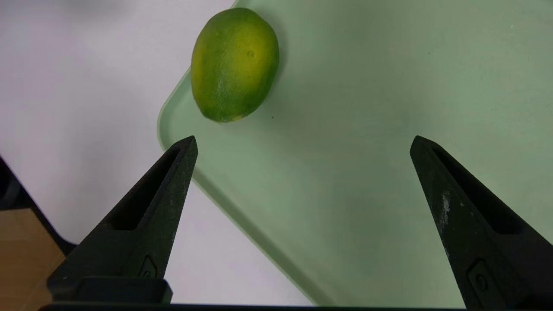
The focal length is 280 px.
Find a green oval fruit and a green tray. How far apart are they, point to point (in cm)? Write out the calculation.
Green oval fruit: at (235, 53), depth ~ 18.5 cm
Green tray: at (402, 69), depth ~ 20.8 cm
Difference in the image plane ~ 12.1 cm
Depth difference = 20.8 - 18.5 = 2.3 cm
Straight-line distance = sqrt(difference in the image plane**2 + depth difference**2) = sqrt(12.1**2 + 2.3**2) = 12.3 cm
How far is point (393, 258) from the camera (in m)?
0.203
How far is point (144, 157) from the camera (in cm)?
28.1
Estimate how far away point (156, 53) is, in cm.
28.3
